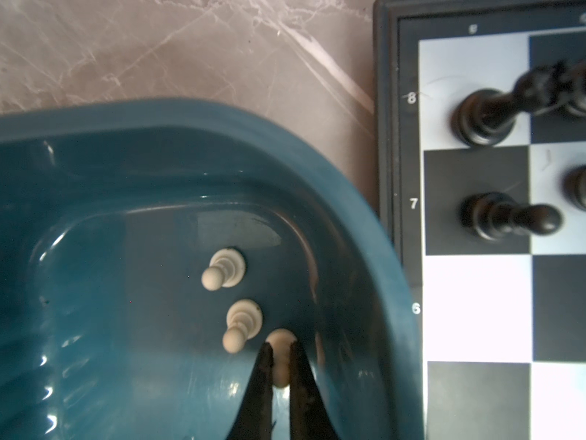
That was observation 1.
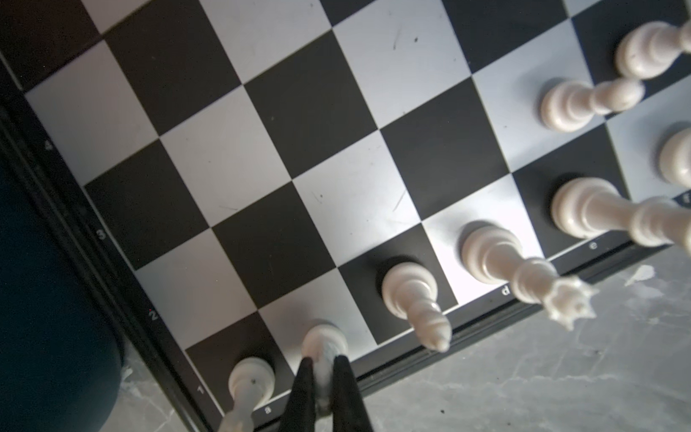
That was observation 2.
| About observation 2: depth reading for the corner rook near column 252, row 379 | 4.2 inches |
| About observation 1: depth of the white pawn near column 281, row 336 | 4.2 inches |
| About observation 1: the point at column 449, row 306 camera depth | 3.6 inches |
